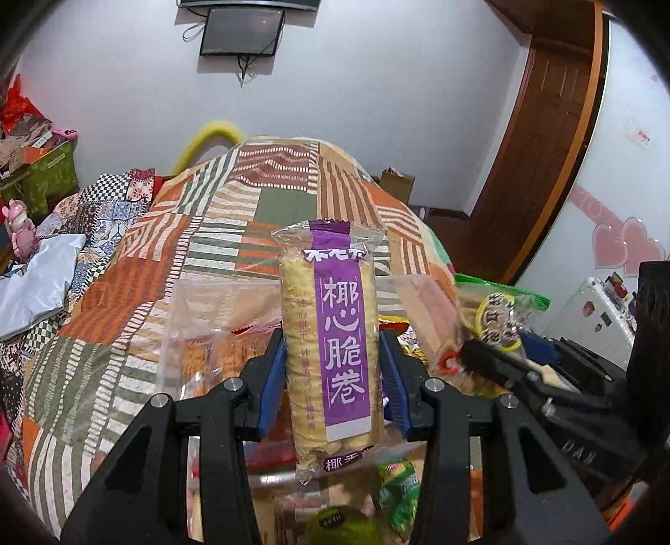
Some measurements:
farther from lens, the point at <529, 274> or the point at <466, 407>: The point at <529, 274>.
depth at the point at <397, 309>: 33.0 centimeters.
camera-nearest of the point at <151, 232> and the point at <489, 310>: The point at <489, 310>.
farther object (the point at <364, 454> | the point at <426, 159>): The point at <426, 159>.
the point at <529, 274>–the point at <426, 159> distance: 112.6 centimeters.
